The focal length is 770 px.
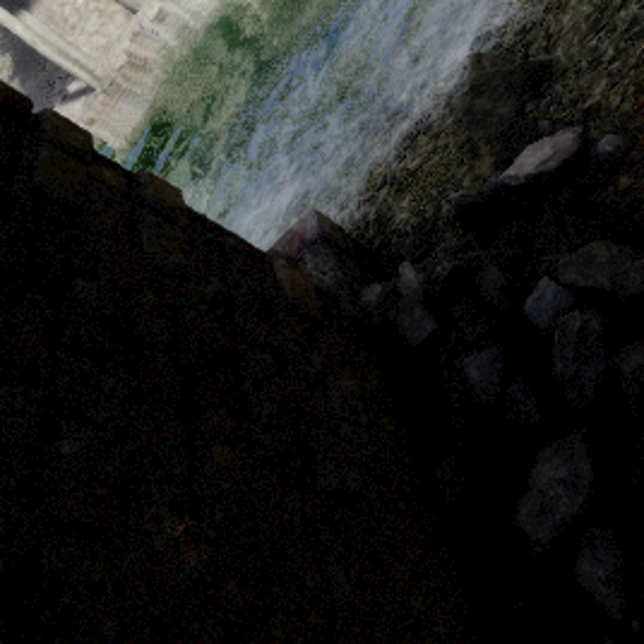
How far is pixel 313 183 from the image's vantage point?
1320 centimetres

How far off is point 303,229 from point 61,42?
2036 cm

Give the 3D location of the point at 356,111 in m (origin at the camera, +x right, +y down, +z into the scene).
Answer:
(0.63, -3.79, 13.23)

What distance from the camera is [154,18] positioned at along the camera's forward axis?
24094mm

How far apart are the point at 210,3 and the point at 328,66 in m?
10.2

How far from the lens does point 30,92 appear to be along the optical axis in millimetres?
33769

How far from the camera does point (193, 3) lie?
23450 mm

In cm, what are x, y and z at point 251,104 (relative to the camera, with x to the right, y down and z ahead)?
(-170, -536, 1813)

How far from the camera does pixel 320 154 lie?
13.4 m

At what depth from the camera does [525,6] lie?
9732 millimetres

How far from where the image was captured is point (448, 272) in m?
6.55

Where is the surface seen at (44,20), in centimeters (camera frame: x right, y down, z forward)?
(-929, -1024, 2500)

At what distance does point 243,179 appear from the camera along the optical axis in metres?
16.4

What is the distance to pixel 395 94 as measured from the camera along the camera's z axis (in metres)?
12.1
